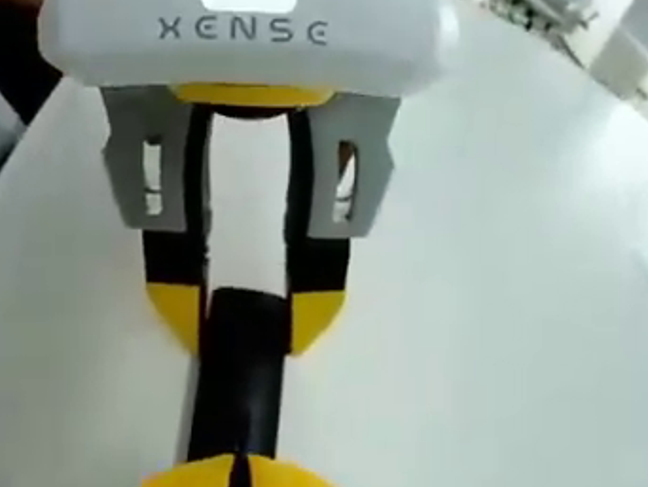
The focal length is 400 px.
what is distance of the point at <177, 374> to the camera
17.2 cm.
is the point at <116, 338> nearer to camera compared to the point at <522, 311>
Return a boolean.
True
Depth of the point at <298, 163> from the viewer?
13.1 cm.
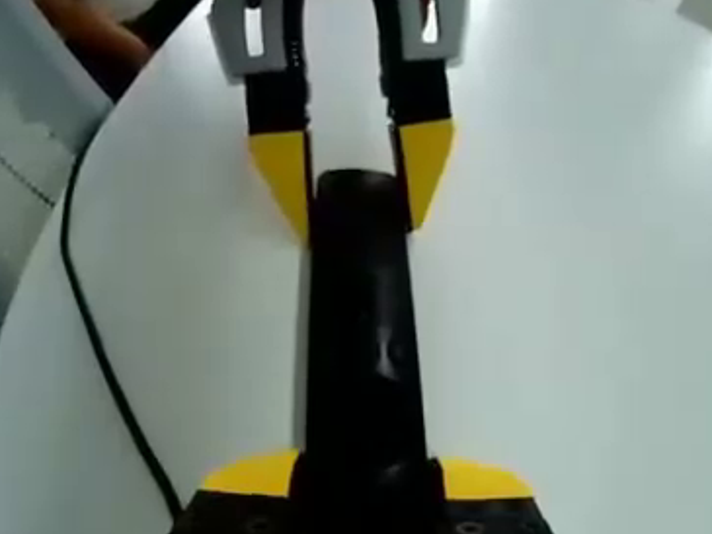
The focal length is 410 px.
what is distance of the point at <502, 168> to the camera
20.5 cm.
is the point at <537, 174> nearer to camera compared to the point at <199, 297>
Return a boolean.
False
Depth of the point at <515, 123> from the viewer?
22.8 cm.
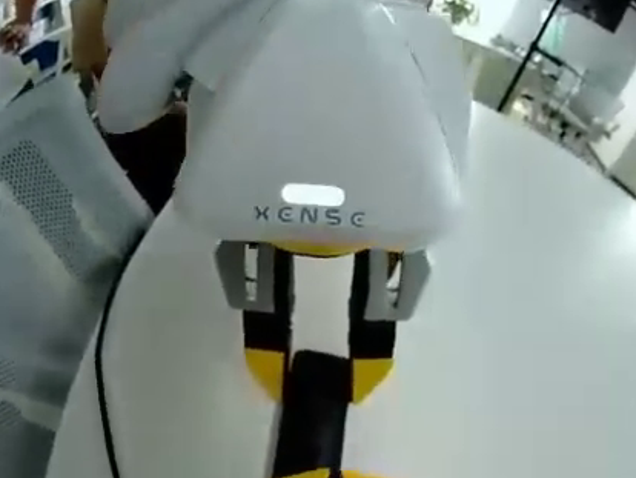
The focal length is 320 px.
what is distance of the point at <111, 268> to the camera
25.1 cm.
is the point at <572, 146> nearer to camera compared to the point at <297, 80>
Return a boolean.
False
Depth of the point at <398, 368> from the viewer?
20.7 cm.
